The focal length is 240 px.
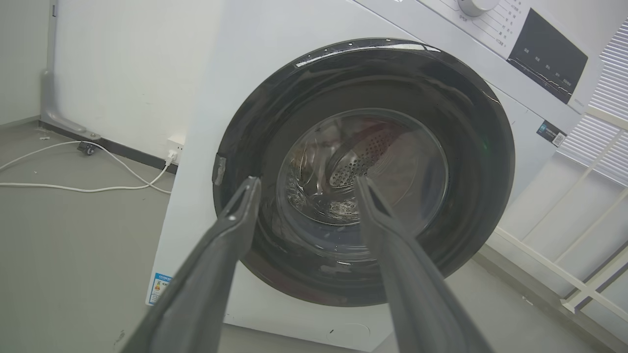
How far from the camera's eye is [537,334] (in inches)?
41.88

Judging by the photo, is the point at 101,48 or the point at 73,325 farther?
the point at 101,48

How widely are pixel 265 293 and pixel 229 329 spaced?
0.15 m

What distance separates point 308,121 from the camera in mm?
370

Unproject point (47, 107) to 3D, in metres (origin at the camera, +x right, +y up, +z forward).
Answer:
(-1.017, 0.243, 0.860)

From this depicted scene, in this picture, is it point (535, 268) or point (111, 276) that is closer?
point (111, 276)

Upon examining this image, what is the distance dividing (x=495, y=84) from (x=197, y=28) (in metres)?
0.90

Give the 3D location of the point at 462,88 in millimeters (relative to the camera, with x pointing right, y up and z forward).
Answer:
(210, 116, 333)

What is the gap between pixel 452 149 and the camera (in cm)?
39.1

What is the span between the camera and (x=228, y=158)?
36.4 centimetres

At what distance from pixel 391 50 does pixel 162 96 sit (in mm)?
913

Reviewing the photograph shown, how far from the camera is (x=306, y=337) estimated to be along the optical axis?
0.62 meters

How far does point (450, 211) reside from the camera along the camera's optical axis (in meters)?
0.44

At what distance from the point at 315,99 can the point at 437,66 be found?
173 mm

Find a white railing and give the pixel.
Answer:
(594, 284)

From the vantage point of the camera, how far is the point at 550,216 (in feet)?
4.38

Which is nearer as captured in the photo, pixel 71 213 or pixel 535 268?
pixel 71 213

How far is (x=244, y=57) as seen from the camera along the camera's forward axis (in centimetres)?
33.9
